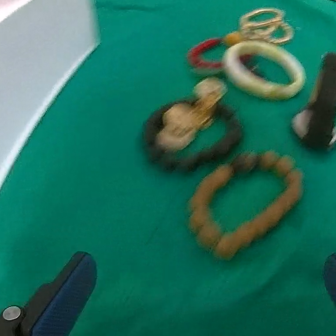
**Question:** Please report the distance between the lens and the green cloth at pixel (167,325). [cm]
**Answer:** 11.9

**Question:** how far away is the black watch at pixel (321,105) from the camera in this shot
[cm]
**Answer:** 15.6

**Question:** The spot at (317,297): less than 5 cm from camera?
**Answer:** no

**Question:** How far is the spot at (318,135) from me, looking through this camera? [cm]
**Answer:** 16.8

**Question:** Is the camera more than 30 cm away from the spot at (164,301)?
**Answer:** no

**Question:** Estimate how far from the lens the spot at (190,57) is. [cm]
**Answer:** 25.5

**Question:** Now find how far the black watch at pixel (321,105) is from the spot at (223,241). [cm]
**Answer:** 11.0

